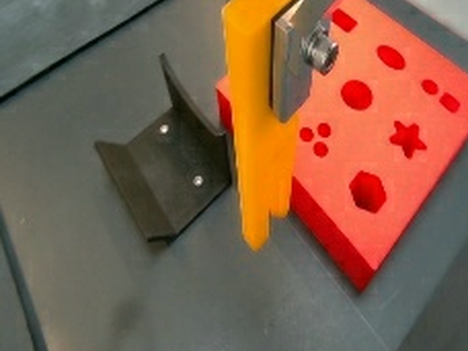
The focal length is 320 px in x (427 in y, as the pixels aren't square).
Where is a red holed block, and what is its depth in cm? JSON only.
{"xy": [378, 132], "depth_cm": 34.4}
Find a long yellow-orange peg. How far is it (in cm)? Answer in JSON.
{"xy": [265, 148], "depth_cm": 17.1}
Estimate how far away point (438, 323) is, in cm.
28.4
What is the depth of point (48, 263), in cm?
34.1
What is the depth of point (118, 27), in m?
0.51
